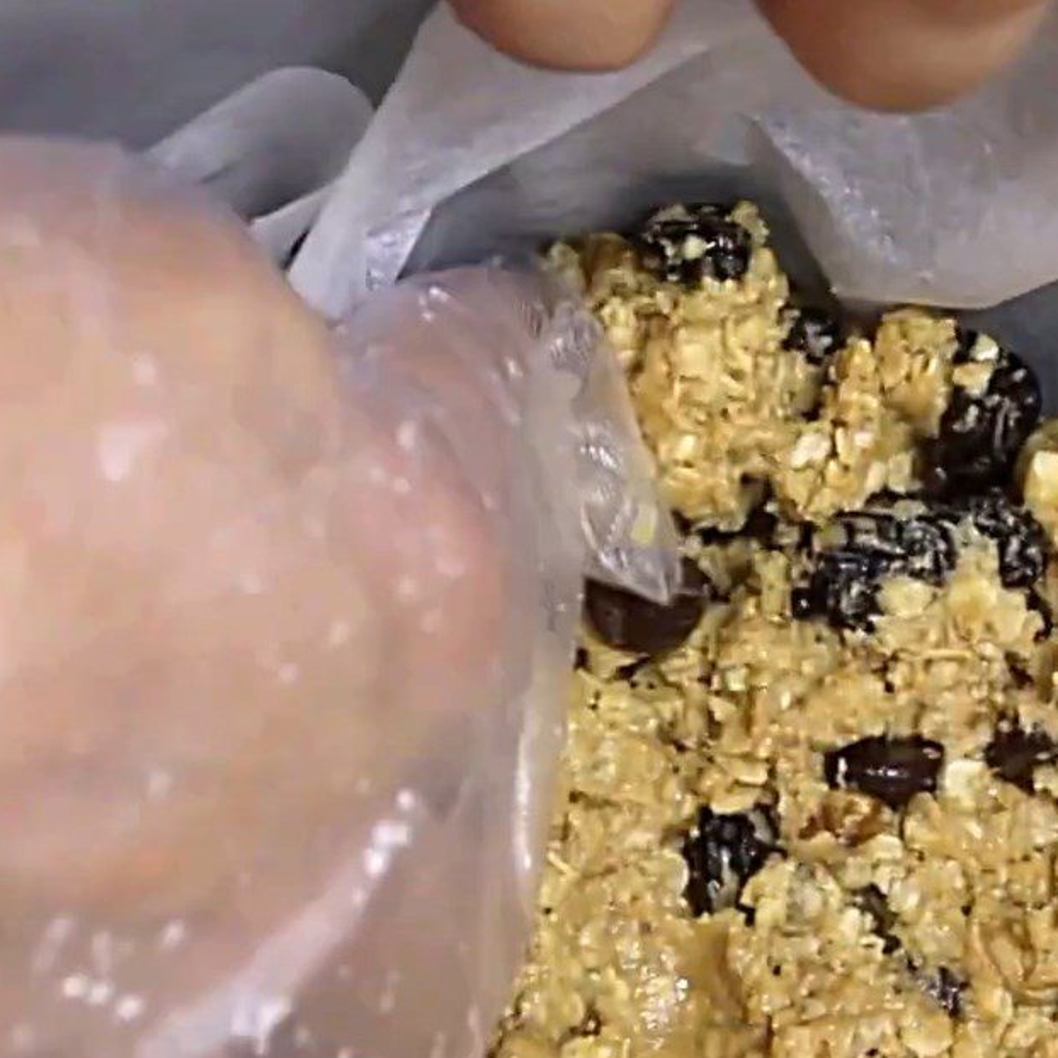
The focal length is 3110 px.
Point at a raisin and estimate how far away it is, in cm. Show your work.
Pixel: (982, 422)
Endpoints: (949, 495), (1011, 351)
Apparent size = sqrt((1011 - 949)^2 + (495 - 351)^2) = 157 px
True size: about 1.4 cm
Distance = focal length * true size / apparent size = 3110 * 1.4 / 157 = 27.7 cm
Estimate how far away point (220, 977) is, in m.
0.217
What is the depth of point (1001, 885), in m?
0.280
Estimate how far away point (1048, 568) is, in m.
0.280
